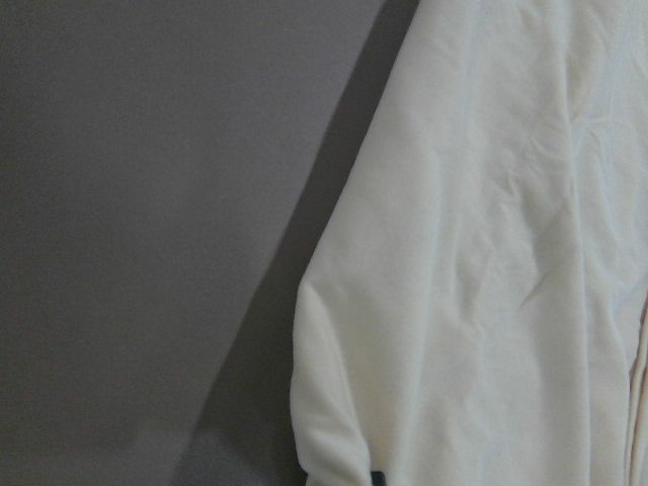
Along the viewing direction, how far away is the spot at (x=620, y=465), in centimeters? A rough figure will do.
Its depth is about 26cm.

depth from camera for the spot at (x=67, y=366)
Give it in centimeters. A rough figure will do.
I'd say 14cm.

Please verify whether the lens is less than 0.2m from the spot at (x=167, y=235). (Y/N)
Y

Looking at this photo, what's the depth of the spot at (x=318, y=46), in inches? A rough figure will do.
The depth is 7in.

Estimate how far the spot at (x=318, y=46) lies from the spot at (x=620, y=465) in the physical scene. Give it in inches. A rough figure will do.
~11in

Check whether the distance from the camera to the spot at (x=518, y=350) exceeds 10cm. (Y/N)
Y

